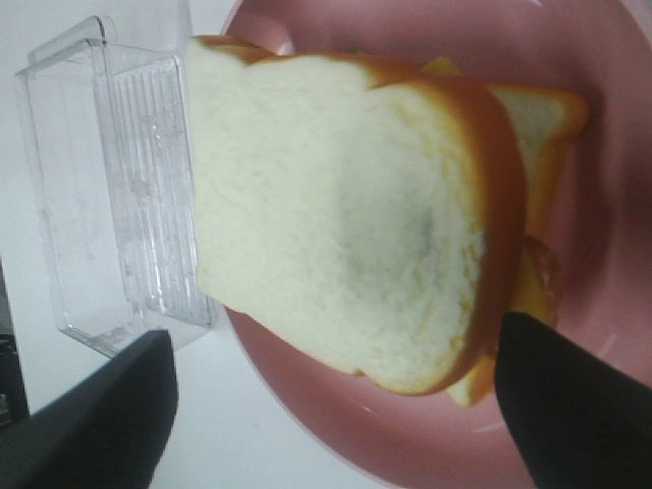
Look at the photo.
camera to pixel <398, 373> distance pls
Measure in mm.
Approximately 145 millimetres

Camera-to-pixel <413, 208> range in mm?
Approximately 130 millimetres

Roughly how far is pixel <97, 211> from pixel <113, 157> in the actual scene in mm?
Approximately 57 millimetres

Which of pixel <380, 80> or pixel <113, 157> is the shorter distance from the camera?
Pixel <380, 80>

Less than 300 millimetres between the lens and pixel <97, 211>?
No

